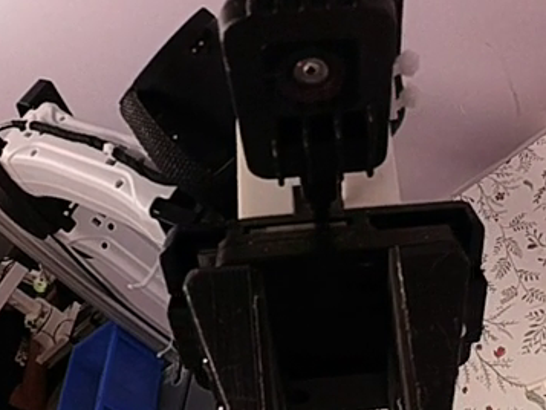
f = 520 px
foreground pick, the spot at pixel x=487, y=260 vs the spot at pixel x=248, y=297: The spot at pixel x=248, y=297
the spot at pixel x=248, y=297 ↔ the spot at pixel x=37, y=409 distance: 168.5 cm
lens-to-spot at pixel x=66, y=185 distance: 36.7 cm
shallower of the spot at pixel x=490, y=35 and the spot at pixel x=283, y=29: The spot at pixel x=283, y=29
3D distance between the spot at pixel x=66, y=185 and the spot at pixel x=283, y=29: 30.8 cm
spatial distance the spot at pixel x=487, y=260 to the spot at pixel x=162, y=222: 37.9 cm
